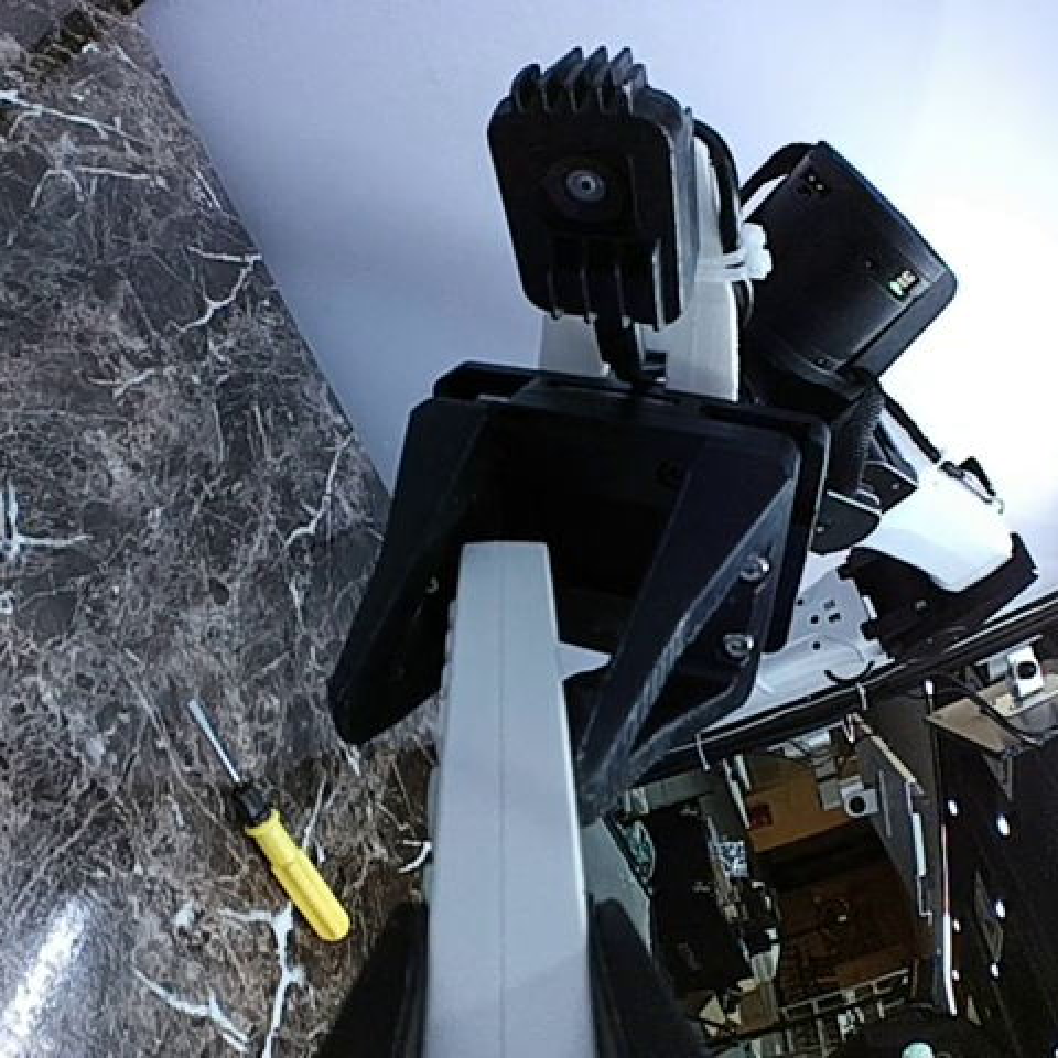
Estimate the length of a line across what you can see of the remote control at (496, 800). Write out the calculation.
Real size ≈ 2.0 cm
Opposite edges: (430, 800), (576, 800)
Apparent size = 576 − 430 = 146 px
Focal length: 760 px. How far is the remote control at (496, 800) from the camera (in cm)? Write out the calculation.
Depth = focal length × real size / apparent size = 760 × 2.0 / 146 = 10.4 cm
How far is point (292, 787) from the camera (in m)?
0.384
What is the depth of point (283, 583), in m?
0.457
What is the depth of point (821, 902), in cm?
425.4
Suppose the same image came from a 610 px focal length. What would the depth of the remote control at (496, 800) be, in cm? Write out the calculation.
Depth = focal length × real size / apparent size = 610 × 2.0 / 146 = 8.4 cm
